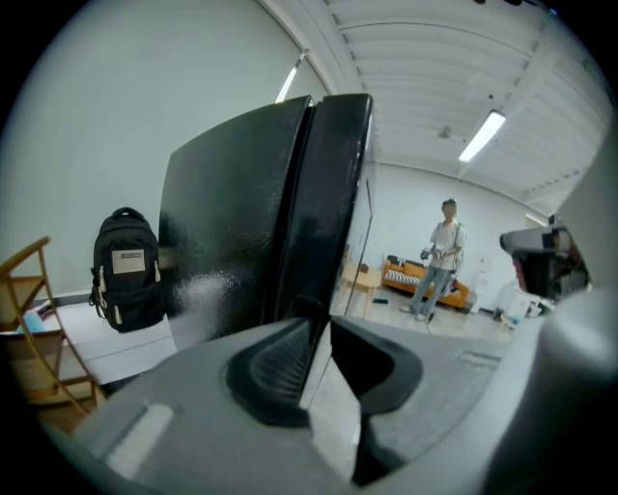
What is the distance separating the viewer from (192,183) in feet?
0.448

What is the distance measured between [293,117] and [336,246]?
0.104 meters

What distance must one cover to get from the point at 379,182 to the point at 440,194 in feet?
4.481

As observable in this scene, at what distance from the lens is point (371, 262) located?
314.0 centimetres

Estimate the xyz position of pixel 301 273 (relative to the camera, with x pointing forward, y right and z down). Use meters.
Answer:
(0.108, -0.009, 0.020)

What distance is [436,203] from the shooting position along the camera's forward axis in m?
2.486

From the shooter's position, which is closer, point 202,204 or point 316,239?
point 316,239

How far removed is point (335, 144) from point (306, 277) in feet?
0.339

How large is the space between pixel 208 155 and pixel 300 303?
0.607 ft

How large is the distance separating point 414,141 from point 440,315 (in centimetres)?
300.7

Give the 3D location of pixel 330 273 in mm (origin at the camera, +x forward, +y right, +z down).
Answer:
(104, 12, 19)

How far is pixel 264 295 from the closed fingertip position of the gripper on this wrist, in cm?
5.2

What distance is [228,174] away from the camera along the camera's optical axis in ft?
0.396

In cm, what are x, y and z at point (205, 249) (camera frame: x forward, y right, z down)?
(13.3, -11.4, 0.3)

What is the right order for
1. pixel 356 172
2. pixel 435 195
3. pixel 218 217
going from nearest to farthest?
1. pixel 356 172
2. pixel 218 217
3. pixel 435 195

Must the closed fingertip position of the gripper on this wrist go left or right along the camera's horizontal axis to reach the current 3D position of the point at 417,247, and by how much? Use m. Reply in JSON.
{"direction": "right", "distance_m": 2.190}

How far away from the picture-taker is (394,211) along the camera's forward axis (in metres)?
2.872

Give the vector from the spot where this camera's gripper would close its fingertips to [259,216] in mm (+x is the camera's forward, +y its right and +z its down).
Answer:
(2, -52, -78)

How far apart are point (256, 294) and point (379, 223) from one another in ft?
10.839

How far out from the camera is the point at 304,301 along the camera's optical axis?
0.108m

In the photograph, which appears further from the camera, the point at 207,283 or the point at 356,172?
the point at 207,283

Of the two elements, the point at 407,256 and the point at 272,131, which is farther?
the point at 407,256

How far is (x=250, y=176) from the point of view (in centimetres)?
11.6

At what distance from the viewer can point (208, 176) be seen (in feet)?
0.418

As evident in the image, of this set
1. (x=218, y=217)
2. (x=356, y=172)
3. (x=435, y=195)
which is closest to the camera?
(x=356, y=172)

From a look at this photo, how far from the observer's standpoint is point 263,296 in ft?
0.382

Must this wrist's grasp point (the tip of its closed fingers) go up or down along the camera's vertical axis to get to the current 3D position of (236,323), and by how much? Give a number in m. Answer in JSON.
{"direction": "down", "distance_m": 0.024}
